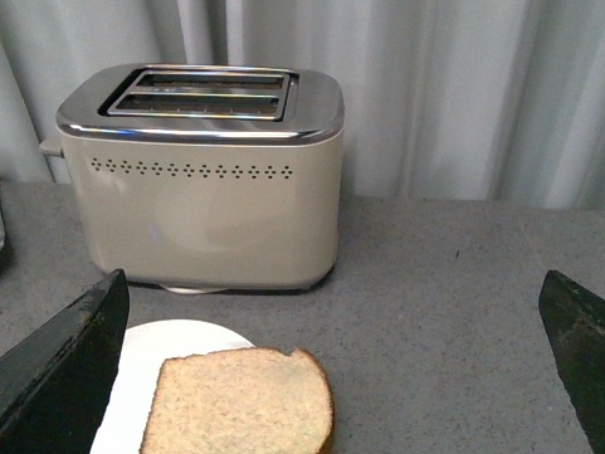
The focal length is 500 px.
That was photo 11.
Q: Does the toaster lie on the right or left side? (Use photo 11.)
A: Left
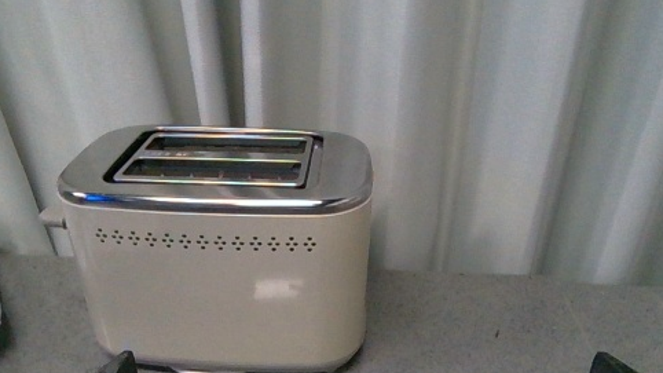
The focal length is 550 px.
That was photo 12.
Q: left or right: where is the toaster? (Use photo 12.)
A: Left
